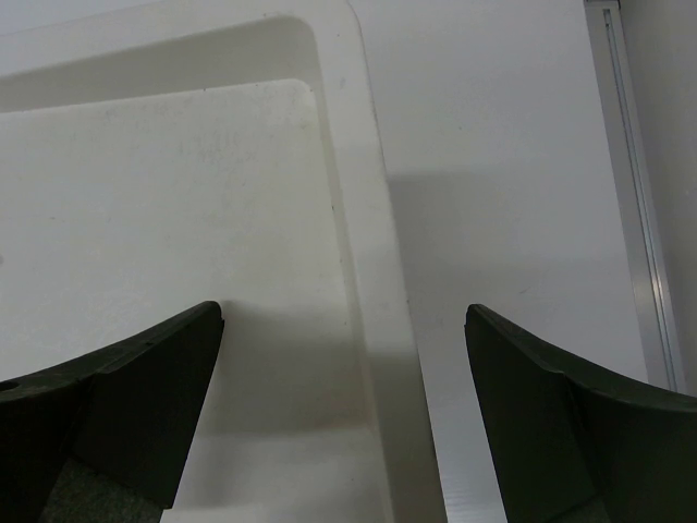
Q1. How far is the metal rail at (633, 217) from where the picture was taken, in centimeters?
A1. 44.4 centimetres

Q2. What's the depth to pixel (374, 194), in centimeters?
A2. 13.2 centimetres

Q3. At what distance from the camera does pixel (437, 351) appear, in centimeters?
A3. 40.0 centimetres

Q4. How far into the scene is pixel (498, 336), counting from the camera, in centimeters?
A4. 11.4 centimetres

Q5. From where this photo was taken, how far away is pixel (478, 251), in centimeters?
A5. 41.4 centimetres

Q6. From the camera, how far is pixel (227, 36), in centimeters?
A6. 14.3 centimetres

Q7. How far is pixel (469, 239) from me, looking through this camera, in centimeters?
A7. 41.5 centimetres

Q8. does pixel (334, 435) sit further than 20 centimetres away from the lens
True or false?
A8. False

